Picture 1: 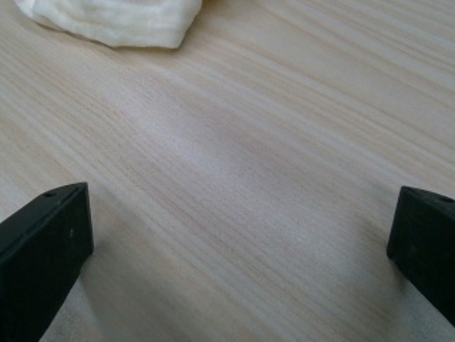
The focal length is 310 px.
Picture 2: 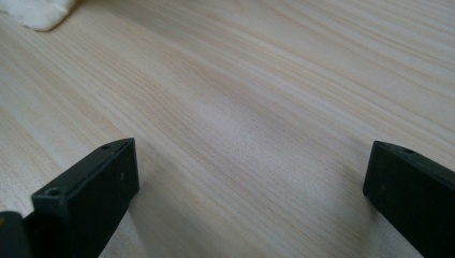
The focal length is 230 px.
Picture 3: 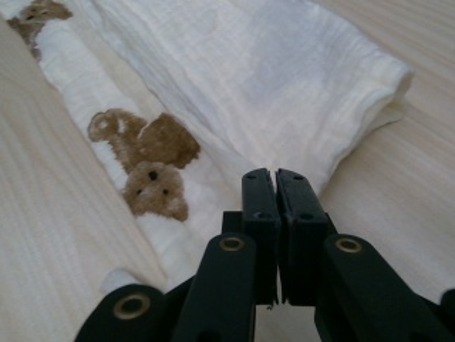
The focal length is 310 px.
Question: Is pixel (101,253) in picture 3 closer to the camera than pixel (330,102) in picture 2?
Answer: No.

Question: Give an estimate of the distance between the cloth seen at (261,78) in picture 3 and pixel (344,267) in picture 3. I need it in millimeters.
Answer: 133 mm.

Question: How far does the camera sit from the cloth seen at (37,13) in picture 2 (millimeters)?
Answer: 145 mm.

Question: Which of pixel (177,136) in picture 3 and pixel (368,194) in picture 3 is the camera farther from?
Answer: Pixel (177,136) in picture 3.

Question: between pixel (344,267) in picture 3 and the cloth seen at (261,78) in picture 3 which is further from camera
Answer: The cloth seen at (261,78) in picture 3.

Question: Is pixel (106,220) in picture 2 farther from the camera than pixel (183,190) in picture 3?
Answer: No.

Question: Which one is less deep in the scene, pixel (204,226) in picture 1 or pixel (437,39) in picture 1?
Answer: Pixel (204,226) in picture 1.

